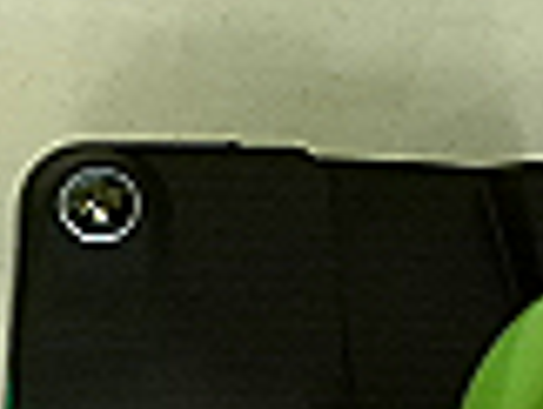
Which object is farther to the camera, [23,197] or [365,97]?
[365,97]

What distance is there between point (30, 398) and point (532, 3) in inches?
37.15

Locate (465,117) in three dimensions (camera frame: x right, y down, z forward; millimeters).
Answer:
(295, -133, 901)

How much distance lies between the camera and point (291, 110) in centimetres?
84.1

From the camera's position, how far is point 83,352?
42.3 cm

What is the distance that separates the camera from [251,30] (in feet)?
2.81

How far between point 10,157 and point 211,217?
1.253 ft

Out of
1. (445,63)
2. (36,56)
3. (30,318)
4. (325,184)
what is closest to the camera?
(30,318)

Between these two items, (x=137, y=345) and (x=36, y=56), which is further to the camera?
(x=36, y=56)

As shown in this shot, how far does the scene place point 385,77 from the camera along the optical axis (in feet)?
2.91

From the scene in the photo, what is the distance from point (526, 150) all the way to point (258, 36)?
1.445 feet

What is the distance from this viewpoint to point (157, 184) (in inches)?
18.34

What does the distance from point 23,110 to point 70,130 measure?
0.06 meters

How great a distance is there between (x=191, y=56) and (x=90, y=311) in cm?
47.7

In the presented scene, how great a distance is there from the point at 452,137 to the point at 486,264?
0.38 m

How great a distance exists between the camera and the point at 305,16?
0.88 metres

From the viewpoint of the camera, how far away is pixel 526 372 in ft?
0.44

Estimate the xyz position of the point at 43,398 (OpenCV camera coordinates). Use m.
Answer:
(-0.146, 0.127, 0.410)

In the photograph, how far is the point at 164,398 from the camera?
420mm

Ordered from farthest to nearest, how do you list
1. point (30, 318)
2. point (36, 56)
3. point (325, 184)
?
1. point (36, 56)
2. point (325, 184)
3. point (30, 318)

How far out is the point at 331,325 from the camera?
0.44 meters

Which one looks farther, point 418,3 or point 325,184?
point 418,3

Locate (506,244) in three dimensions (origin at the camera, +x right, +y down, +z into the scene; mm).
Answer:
(221, 38, 551)
